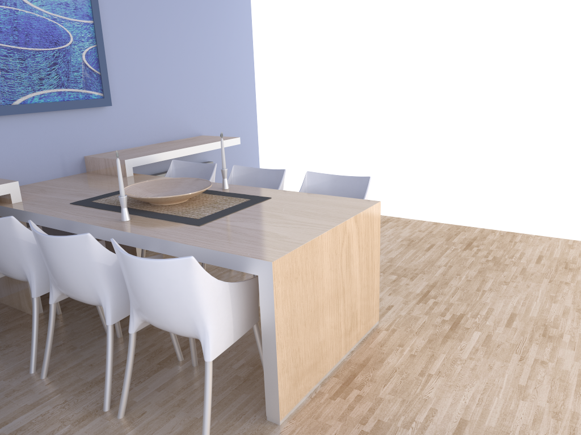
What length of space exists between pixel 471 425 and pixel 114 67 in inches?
136

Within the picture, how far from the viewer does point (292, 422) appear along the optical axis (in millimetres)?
2082

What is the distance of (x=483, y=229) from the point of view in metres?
4.44

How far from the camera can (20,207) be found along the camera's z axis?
111 inches

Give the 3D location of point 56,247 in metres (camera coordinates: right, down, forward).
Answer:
(-0.98, 0.12, 2.11)

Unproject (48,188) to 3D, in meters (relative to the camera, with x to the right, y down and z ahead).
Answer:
(-1.58, -0.19, 3.28)

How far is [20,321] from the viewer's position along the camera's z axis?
3047mm

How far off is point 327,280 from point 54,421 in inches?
51.7

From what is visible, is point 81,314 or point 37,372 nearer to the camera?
point 37,372

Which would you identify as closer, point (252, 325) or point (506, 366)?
point (252, 325)

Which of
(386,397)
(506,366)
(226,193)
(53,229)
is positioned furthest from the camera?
(53,229)

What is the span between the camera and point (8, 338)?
9.35ft

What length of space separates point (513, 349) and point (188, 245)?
171cm

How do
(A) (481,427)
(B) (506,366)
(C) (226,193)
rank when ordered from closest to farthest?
(A) (481,427)
(B) (506,366)
(C) (226,193)

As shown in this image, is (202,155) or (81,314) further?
(202,155)

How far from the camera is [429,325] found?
2.82 metres

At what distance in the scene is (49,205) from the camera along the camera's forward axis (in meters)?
2.83

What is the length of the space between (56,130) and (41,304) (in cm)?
124

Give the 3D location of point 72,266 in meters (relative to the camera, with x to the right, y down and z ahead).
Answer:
(-0.92, 0.21, 2.13)

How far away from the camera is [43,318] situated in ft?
10.1

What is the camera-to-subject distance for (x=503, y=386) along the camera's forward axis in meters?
2.26

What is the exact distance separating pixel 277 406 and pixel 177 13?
3567 millimetres

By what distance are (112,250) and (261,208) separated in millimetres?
1807
